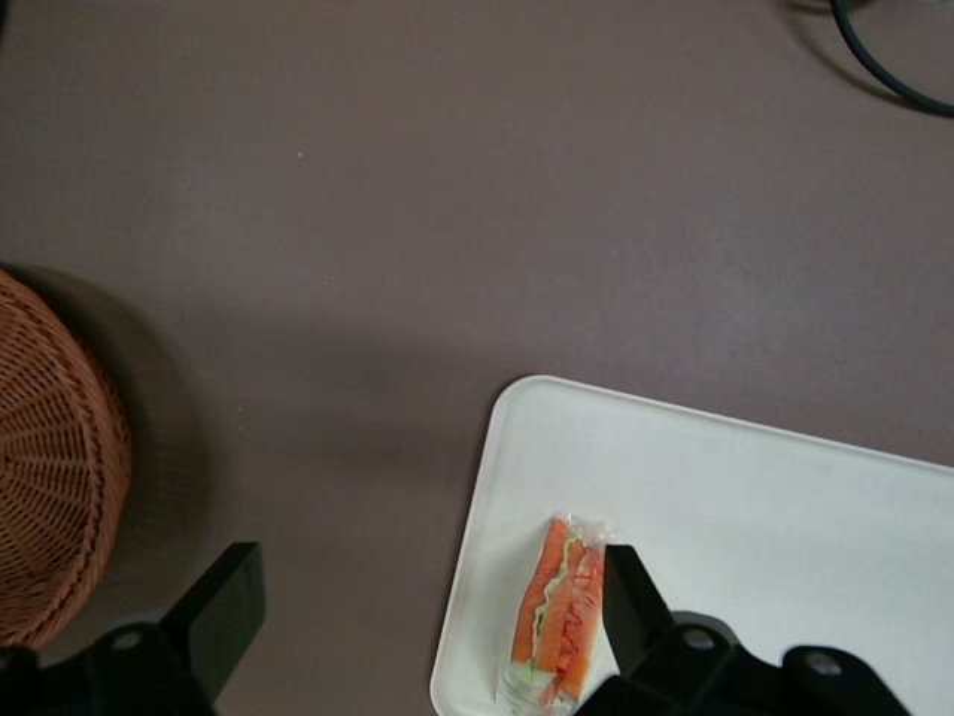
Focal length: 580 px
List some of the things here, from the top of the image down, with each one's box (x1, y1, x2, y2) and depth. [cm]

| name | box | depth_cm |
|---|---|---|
| brown wicker basket | [0, 271, 131, 649] | 40.5 |
| white tray | [431, 376, 954, 716] | 39.5 |
| wrapped sandwich | [498, 518, 604, 716] | 33.9 |

